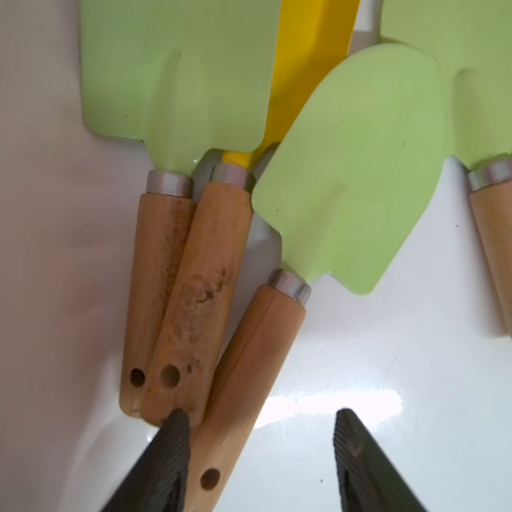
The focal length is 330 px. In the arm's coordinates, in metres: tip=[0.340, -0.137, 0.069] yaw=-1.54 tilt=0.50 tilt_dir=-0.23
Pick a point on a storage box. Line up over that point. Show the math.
Storage box: pixel (476, 491)
Spot straight below the gripper: (251, 394)
Error right in the picture ≈ 0.114 m
Error up in the picture ≈ -0.063 m
Picture right, in the arm's axes = (cos(yaw), sin(yaw)) = (cos(-1.54), sin(-1.54)) = (0.031, -1.000)
Picture up, in the arm's axes = (-sin(yaw), cos(yaw)) = (1.000, 0.031)
Move = error right × picture right + error up × picture up = 0.114 × (0.031, -1.000) + (-0.063) × (1.000, 0.031) = (-0.059, -0.116) m
New position = tip + move = (0.340, -0.137) + (-0.059, -0.116) = (0.281, -0.253) m
Length of the move = √((-0.059)² + (-0.116)²) = 0.130 m
Lined up to begin with (within 0.02 m)? 0.130 ≥ 0.02, so no
